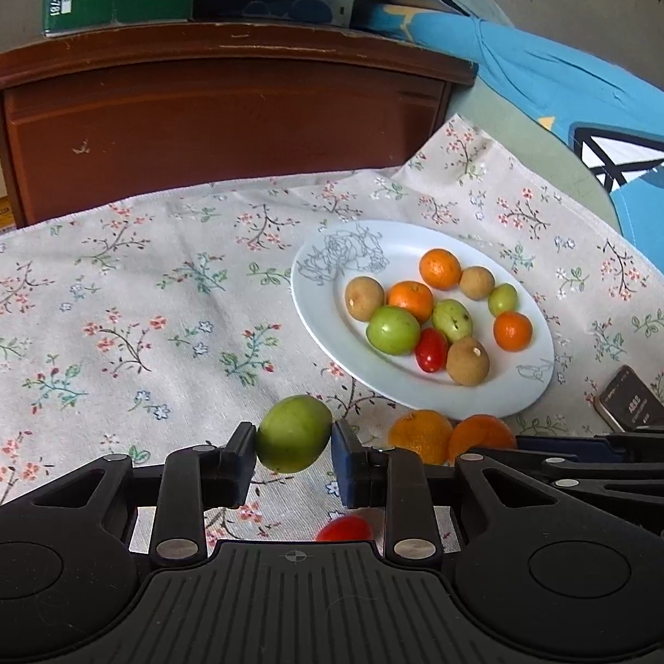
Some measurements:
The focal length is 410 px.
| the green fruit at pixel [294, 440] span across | 2.6 centimetres |
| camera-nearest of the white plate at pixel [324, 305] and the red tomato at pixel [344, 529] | the red tomato |
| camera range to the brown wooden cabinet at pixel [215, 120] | 30.8 centimetres |
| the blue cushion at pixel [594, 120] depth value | 24.9 centimetres |
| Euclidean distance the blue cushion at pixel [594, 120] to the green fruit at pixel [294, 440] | 36.3 centimetres |
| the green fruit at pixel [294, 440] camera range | 14.1 centimetres |
